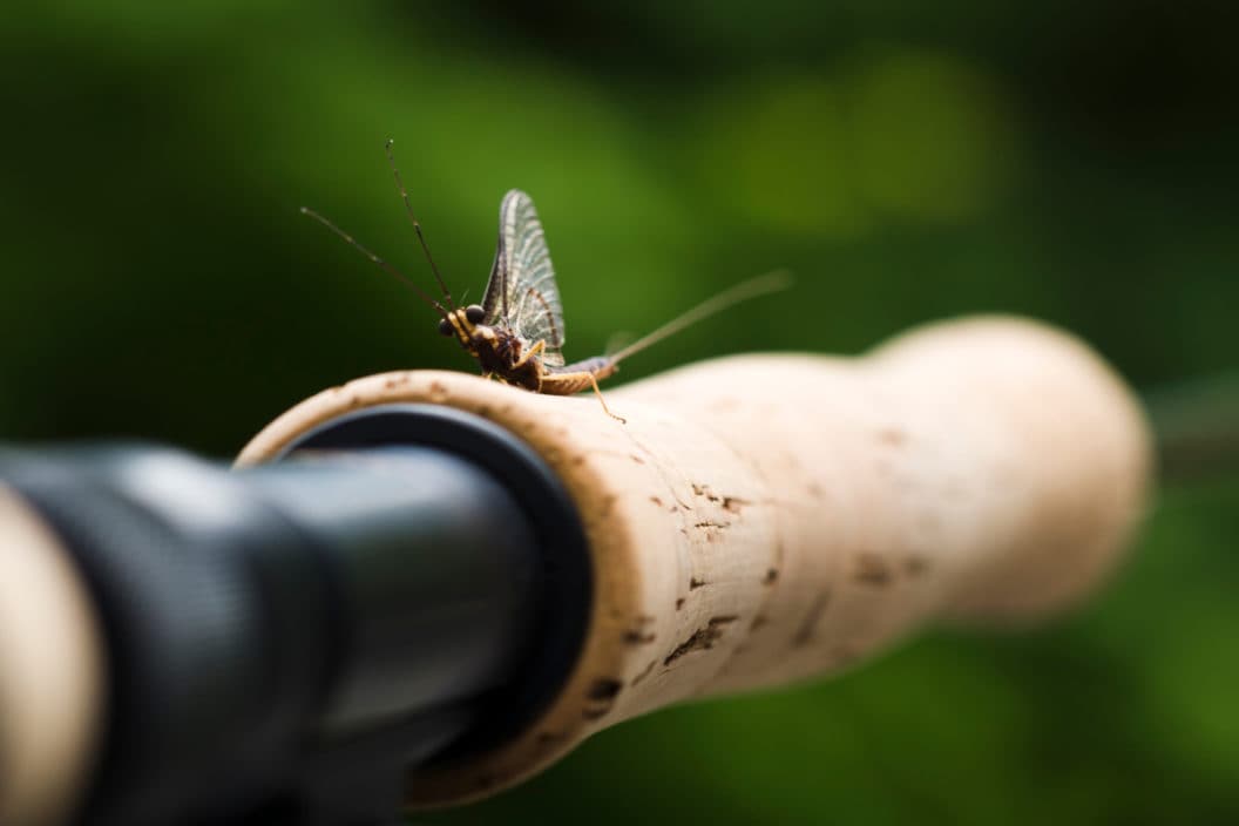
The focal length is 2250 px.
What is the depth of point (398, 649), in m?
0.13
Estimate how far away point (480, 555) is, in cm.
13.6
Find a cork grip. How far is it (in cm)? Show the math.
Pixel: (803, 509)
Opposite edges: (239, 460), (1144, 447)
Span in pixels = √((1144 − 239)² + (460 − 447)²) = 905 px
Actual span ≈ 7.5 cm
Distance from the camera = focal length × actual span ÷ span in pixels = 2250 × 7.5 ÷ 905 = 18.6 cm
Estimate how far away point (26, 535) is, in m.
0.11
